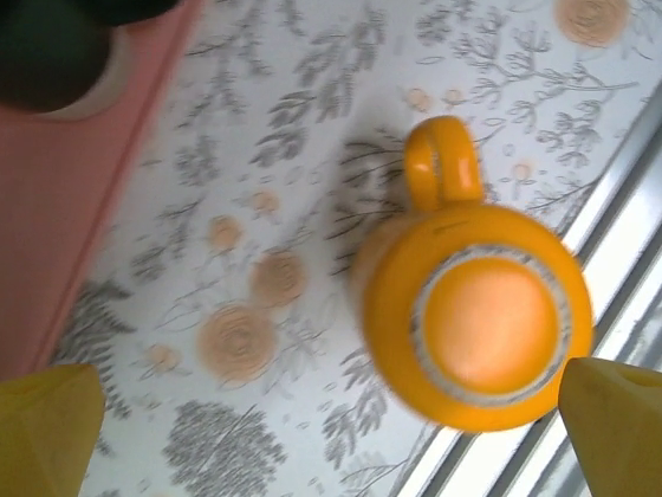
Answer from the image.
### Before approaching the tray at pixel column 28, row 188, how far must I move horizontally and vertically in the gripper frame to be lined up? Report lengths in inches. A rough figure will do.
Left 6 inches and down 1 inch

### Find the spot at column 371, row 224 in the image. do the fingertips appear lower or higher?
Lower

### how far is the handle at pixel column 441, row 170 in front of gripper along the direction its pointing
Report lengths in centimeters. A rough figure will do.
9 centimeters

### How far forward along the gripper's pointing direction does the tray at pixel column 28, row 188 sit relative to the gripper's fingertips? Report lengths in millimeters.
154 millimeters

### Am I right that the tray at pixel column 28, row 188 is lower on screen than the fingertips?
No

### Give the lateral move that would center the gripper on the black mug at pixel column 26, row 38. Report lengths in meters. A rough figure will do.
Left 0.10 meters

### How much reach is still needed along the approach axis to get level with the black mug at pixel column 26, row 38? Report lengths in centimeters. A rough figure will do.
9 centimeters

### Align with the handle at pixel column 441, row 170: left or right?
Right

